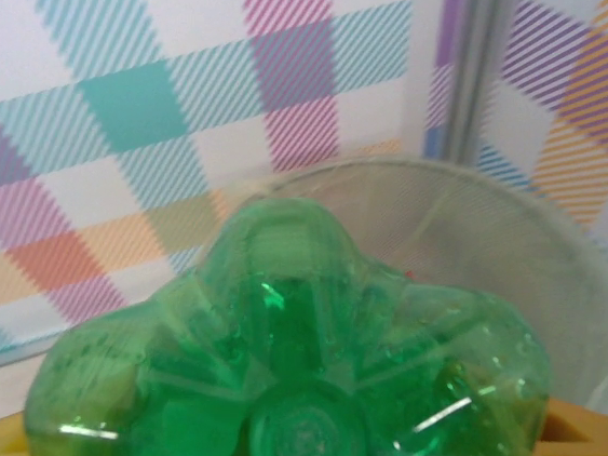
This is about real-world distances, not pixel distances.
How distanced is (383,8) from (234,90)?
0.18 m

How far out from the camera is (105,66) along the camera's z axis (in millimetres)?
396

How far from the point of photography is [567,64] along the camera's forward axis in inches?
16.20

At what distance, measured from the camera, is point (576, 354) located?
10.35 inches

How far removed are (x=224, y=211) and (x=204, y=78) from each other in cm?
18.8

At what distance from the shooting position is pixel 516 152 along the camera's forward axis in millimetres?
514

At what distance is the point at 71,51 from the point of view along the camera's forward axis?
1.241 ft

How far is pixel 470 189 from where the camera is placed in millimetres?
345

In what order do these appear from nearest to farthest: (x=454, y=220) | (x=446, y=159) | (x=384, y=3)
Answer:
(x=454, y=220) → (x=384, y=3) → (x=446, y=159)

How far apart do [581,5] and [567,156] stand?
0.14m

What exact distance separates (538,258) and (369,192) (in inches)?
5.59

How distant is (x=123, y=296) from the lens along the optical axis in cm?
61.6

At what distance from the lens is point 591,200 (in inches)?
17.01

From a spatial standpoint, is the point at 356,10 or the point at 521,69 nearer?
the point at 356,10

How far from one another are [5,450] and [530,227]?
0.33 metres

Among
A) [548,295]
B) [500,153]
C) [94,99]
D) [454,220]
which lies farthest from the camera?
[500,153]

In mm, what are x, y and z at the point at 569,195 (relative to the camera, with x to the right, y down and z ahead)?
(279, -35, 456)

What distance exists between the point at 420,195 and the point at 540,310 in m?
0.13

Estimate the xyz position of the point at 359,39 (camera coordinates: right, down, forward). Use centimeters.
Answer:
(5.9, -20.4, 46.2)

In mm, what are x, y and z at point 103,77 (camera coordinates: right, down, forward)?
(-195, -146, 403)

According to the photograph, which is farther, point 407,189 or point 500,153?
point 500,153

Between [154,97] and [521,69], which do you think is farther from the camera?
[521,69]

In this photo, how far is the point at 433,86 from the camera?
539 millimetres
